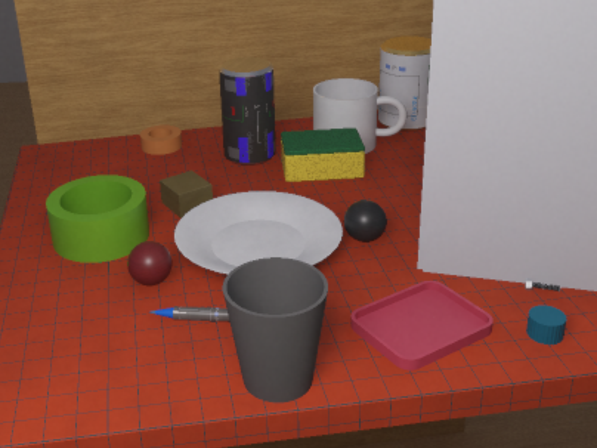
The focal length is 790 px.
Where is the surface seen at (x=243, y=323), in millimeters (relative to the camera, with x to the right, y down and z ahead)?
(-41, 72, 583)

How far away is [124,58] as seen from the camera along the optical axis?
1260 millimetres

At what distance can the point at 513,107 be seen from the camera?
26.96 inches

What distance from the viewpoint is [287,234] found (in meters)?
0.834

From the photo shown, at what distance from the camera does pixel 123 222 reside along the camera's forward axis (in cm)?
78.7

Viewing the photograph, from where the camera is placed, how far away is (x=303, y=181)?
0.948 metres

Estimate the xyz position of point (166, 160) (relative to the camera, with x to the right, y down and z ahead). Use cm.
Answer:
(-17.0, -8.1, 100.4)

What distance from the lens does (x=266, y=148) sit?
98.1 centimetres

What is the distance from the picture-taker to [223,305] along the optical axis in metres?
0.732

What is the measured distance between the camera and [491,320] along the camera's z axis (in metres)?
0.699

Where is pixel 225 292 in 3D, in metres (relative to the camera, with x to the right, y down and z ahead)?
(-0.055, 0.051, 0.595)

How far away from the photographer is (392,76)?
1.040 m
